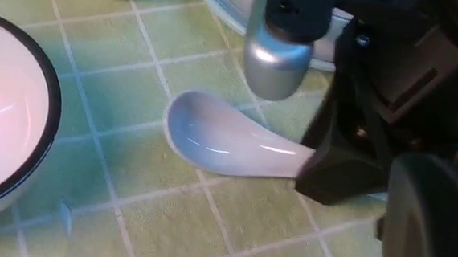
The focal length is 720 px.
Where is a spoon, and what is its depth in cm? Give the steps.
Pixel: (219, 140)
Edges: (167, 109), (290, 178)
Span in pixels = sqrt((290 - 167)^2 + (178 - 109)^2) = 141 px
True span: about 7.3 cm
Distance from the camera = focal length * true span / span in pixels = 720 * 7.3 / 141 = 37.3 cm
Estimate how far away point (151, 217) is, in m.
0.359
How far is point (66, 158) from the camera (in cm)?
37.2
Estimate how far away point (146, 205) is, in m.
0.363
